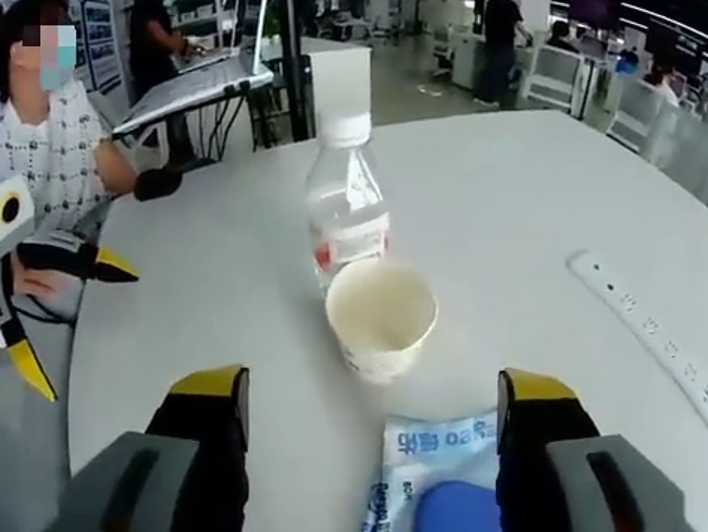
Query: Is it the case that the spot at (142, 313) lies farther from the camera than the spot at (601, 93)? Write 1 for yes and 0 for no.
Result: 0
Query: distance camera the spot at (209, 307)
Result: 291 millimeters
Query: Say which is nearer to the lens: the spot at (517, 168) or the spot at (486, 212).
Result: The spot at (486, 212)
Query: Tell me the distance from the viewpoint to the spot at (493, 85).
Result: 2724 millimeters
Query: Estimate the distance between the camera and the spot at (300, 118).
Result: 607 millimeters
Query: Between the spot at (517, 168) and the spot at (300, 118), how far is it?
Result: 444 millimeters
